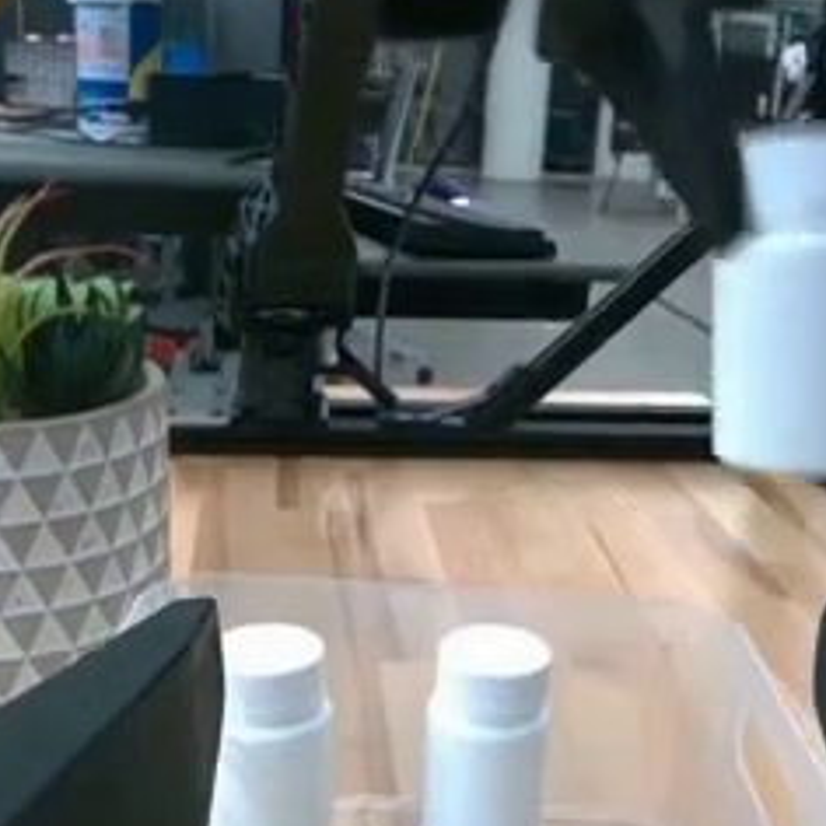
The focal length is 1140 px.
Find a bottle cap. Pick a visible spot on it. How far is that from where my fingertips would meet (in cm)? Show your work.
Where the fingertips would meet: at (528, 652), depth ≈ 11.0 cm
Bottle cap: at (495, 656), depth ≈ 38.1 cm
Ahead = object depth − fingertip depth = 38.1 − 11.0 = 27.1 cm
Right of the fingertips ≈ 1.4 cm
Down from the fingertips ≈ 4.9 cm
Distance = √(ahead² + right² + down²) = √(27.1² + 1.4² + 4.9²) = 27.6 cm
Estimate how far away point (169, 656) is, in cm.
9.1
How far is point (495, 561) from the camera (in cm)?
63.3
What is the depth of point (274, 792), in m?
0.359
